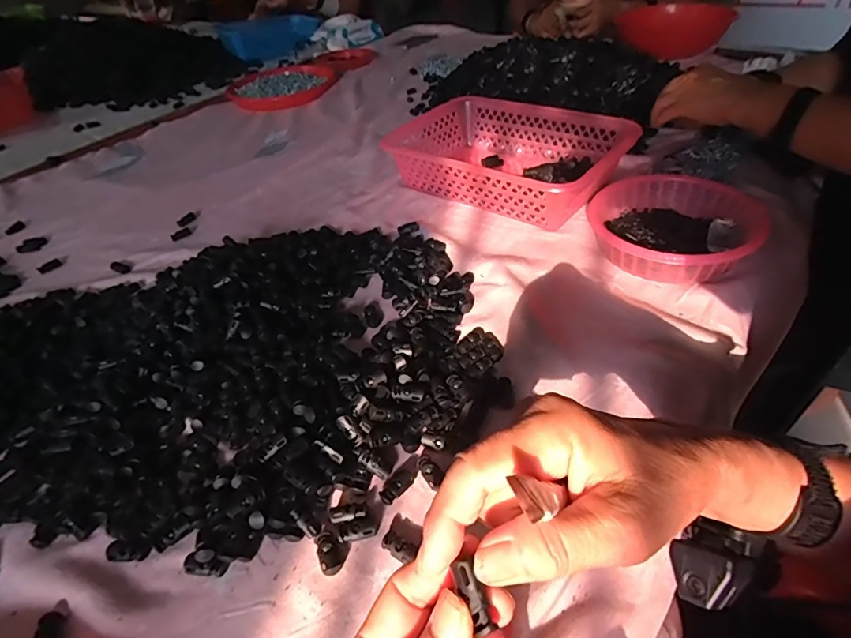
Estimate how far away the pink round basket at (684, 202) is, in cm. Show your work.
Endpoints: (586, 216), (770, 228)
Physical span: about 20.5 cm
Span in pixels = sqrt((770 - 586)^2 + (228 - 216)^2) = 184 px
Focal length: about 470 px
Distance from the camera = focal length * physical span / span in pixels = 470 * 20.5 / 184 = 52.4 cm
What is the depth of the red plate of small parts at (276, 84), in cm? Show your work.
Endpoints: (226, 94), (339, 76)
Physical span: about 26.8 cm
Span in pixels = sqrt((339 - 226)^2 + (94 - 76)^2) = 114 px
Distance from the camera = focal length * physical span / span in pixels = 470 * 26.8 / 114 = 110.5 cm
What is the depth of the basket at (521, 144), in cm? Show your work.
Endpoints: (380, 141), (608, 179)
Physical span: about 32.7 cm
Span in pixels = sqrt((608 - 380)^2 + (179 - 141)^2) = 231 px
Distance from the camera = focal length * physical span / span in pixels = 470 * 32.7 / 231 = 66.5 cm
